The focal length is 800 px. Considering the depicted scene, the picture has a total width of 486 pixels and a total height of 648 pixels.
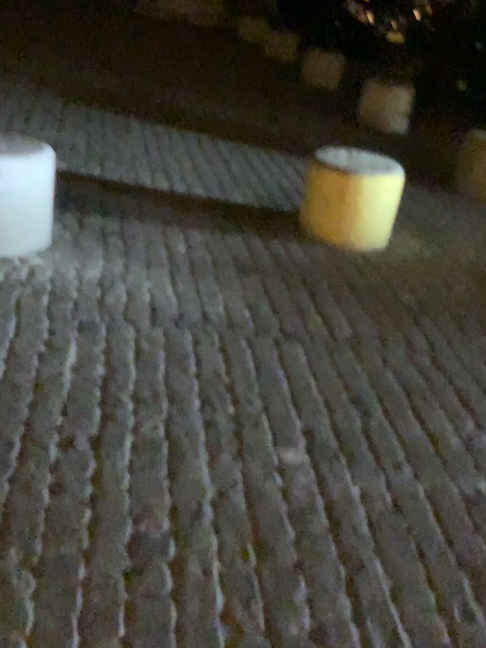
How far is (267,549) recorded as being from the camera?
199 centimetres

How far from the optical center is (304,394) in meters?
2.76

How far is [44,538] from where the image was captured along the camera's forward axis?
1904mm

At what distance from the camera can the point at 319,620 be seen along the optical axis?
5.94ft

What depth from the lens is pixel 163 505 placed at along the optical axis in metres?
2.09

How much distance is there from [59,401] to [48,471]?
0.36m

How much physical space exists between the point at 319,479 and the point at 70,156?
3191mm

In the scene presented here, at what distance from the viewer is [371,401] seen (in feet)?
9.13

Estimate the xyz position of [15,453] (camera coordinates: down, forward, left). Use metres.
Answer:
(0.35, 2.19, 0.62)

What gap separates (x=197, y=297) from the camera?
3.40m

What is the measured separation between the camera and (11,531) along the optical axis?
1910mm

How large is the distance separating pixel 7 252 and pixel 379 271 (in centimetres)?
180

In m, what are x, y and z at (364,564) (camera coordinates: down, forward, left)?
(0.59, 2.00, -0.30)

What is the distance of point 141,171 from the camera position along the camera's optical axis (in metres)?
4.81

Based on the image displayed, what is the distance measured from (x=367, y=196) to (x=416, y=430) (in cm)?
174

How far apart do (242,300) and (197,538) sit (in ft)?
5.18

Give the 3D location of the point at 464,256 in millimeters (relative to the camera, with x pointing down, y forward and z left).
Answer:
(-380, 4475, -1243)

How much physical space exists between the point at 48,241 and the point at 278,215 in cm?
147
